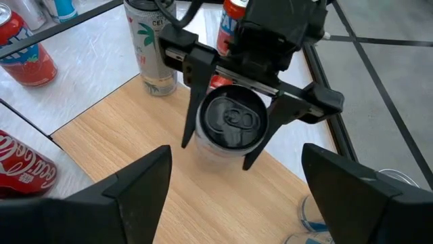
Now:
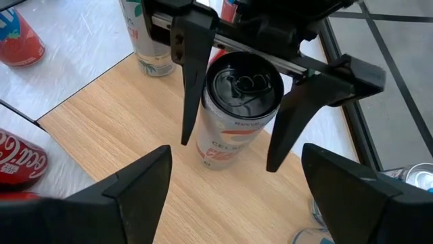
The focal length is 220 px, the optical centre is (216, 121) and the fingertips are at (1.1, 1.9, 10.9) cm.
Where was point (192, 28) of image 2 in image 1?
[197, 63]
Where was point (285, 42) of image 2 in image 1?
[262, 72]
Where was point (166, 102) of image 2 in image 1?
[168, 119]
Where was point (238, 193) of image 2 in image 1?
[233, 201]
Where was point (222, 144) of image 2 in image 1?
[217, 155]
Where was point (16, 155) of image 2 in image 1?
[32, 166]
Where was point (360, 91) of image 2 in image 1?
[326, 110]
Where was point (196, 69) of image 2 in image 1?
[198, 91]
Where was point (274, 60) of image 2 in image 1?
[257, 85]
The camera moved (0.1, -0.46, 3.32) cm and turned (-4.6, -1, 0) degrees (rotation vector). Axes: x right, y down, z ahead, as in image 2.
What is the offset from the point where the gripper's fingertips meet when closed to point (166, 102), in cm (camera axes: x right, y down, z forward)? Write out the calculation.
In image 1: (168, 119)
Lens distortion: small
Without the rotation = (168, 119) rotated by (4.6, 1, 0) degrees = (172, 101)
Disparity in x = 172 − 166 = 6 px, too small to triangulate
Depth by eye ≈ 31.1 cm
Right of the camera = (x − centre x) × depth ÷ focal length = (166 − 216) × 31.1 ÷ 220 = -7.1 cm
Down from the camera = (y − centre y) × depth ÷ focal length = (102 − 121) × 31.1 ÷ 220 = -2.7 cm
From the fingertips = (right, down, depth) − fingertips = (-7.1, -2.7, 31.1) − (1.1, 1.9, 10.9) = (-8.2, -4.6, 20.2) cm
Is that point where the fingertips would close? no
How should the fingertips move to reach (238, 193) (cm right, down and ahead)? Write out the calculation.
In image 1: (233, 201)
Lens distortion: small
Without the rotation = (233, 201) rotated by (4.6, 1, 0) degrees = (236, 182)
Disparity in y = 182 − 193 = -11 px
Pixels from centre = 182 − 121 = 61 px
Depth = (focal length × move down − pixels from centre × move ahead) ÷ disparity = (220 × (-0.46) − 61 × 3.32) ÷ (-11) = (-101.2 − 202.52) ÷ (-11) = -303.72 ÷ (-11) = 27.6 cm
Right of the camera = (x − centre x) × depth ÷ focal length = (238 − 216) × 27.6 ÷ 220 = 2.8 cm
Down from the camera = (y − centre y) × depth ÷ focal length = (193 − 121) × 27.6 ÷ 220 = 9.0 cm
From the fingertips = (right, down, depth) − fingertips = (2.8, 9.0, 27.6) − (1.1, 1.9, 10.9) = (1.7, 7.1, 16.7) cm
Is that point where the fingertips would close? no
